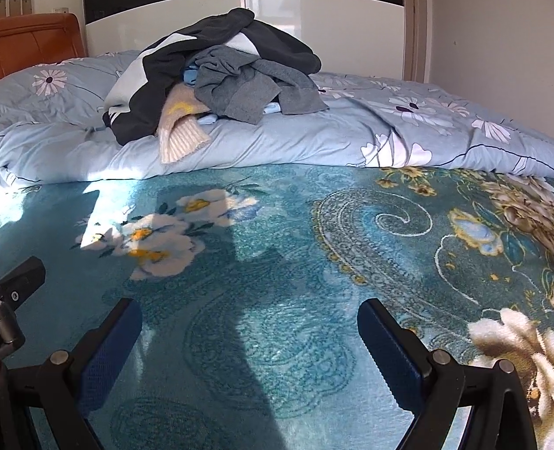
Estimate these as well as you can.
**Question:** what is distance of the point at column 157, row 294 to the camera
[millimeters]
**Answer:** 207

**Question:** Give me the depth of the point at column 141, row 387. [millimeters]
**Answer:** 139

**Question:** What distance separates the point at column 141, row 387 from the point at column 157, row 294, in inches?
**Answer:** 3.4

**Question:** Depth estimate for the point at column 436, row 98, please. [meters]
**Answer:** 0.810

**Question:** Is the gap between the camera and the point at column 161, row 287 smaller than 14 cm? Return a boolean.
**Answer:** False

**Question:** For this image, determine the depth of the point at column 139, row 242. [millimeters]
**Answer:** 260

